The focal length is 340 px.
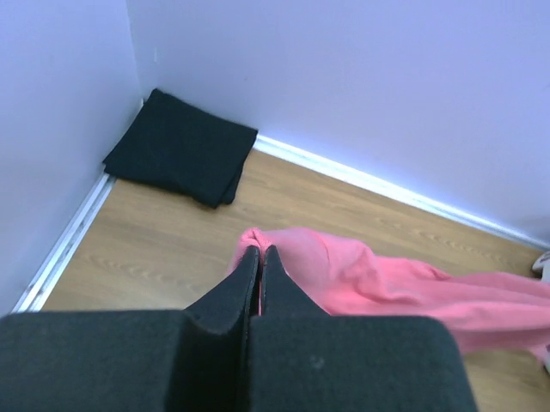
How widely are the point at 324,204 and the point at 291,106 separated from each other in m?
0.205

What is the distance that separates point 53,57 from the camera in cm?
42.0

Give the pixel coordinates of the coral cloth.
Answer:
[378,275]

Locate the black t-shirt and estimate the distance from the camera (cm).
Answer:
(181,148), 63.2 cm

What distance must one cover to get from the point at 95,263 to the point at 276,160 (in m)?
0.390

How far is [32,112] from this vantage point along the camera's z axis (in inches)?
16.40

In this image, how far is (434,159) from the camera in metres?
0.663

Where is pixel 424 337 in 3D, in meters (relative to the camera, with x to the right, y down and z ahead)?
(0.014, 0.012, 0.031)

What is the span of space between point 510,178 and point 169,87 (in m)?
0.703

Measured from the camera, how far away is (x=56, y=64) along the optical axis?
429mm

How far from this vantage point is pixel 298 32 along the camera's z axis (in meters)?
0.515

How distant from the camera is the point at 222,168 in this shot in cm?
62.7

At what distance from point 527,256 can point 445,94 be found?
1.540ft

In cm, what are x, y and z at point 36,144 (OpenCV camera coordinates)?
(-32.0, -8.7, 44.2)

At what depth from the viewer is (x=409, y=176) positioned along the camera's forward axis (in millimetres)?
723

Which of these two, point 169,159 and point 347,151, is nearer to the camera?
point 169,159

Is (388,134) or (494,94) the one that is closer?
(494,94)

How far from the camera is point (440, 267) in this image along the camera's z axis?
689mm

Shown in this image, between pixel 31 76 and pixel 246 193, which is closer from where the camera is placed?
pixel 31 76
